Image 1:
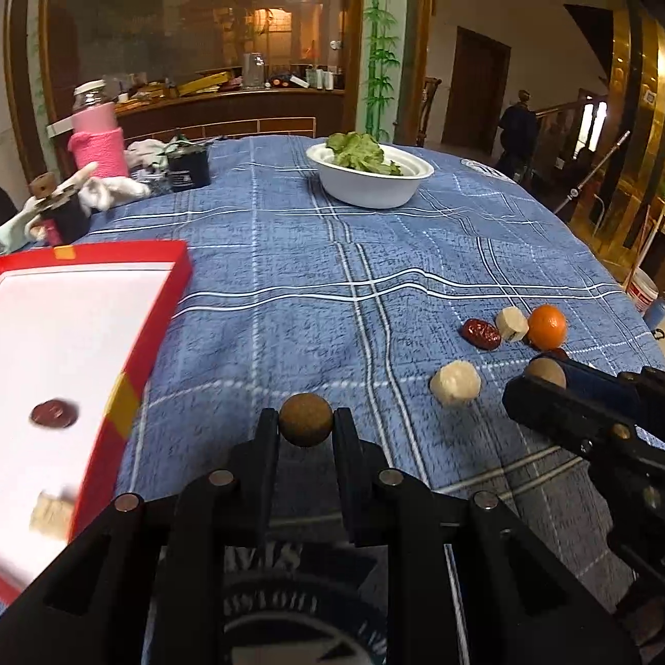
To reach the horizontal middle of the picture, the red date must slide left.
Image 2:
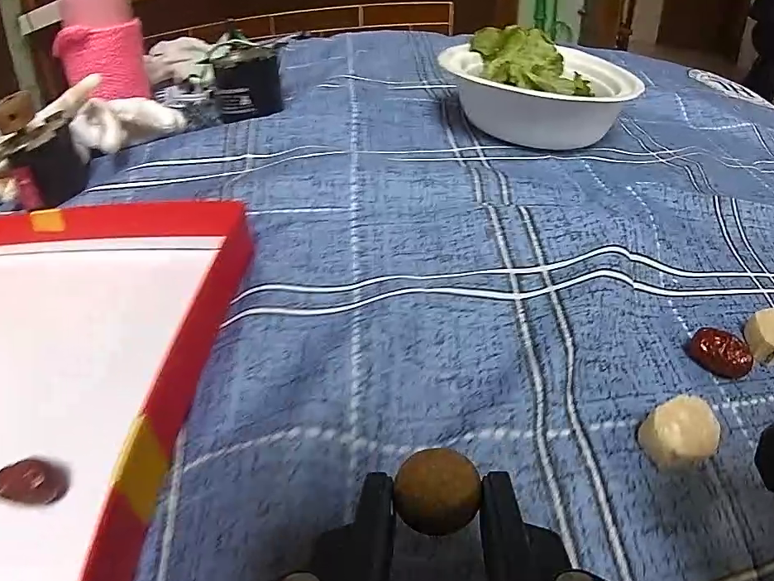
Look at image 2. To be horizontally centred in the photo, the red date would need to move left.
